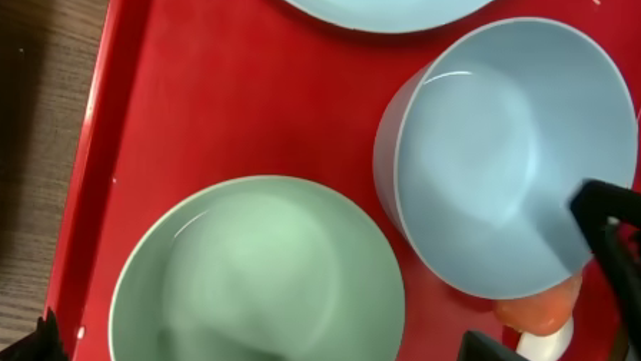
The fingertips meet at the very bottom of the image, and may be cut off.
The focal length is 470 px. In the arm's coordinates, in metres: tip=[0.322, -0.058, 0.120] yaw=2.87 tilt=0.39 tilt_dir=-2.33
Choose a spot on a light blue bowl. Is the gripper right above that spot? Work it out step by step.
Light blue bowl: pixel (508, 125)
Spot straight below the gripper: (208, 234)
Offset right in the picture ≈ 0.158 m
Offset up in the picture ≈ 0.053 m
Picture right, in the arm's axes = (cos(yaw), sin(yaw)) = (cos(2.87), sin(2.87)) = (-0.963, 0.268)
Picture up, in the arm's axes = (-sin(yaw), cos(yaw)) = (-0.268, -0.963)
Move = offset right * picture right + offset up * picture up = 0.158 * (-0.963, 0.268) + 0.053 * (-0.268, -0.963) = (-0.166, -0.009) m
New position = tip + move = (0.322, -0.058) + (-0.166, -0.009) = (0.156, -0.067) m
Distance to move = sqrt((-0.166)^2 + (-0.009)^2) = 0.166 m
Lined up (within 0.02 m)? 0.166 >= 0.02, so no
